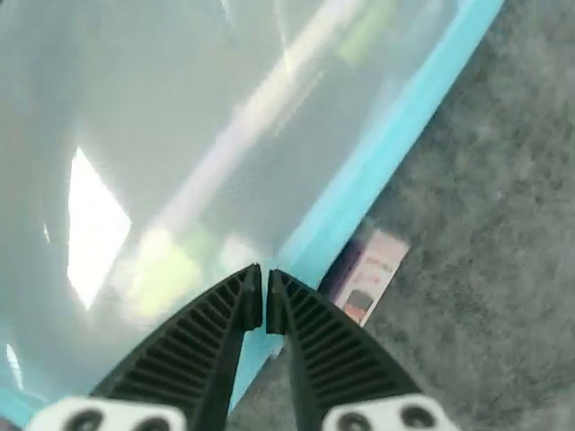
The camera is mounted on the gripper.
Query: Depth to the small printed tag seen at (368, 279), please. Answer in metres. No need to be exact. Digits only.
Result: 0.15
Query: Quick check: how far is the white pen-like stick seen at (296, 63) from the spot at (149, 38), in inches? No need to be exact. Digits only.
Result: 2
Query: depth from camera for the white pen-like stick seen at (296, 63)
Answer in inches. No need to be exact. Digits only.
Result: 6
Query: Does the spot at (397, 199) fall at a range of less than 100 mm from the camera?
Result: no
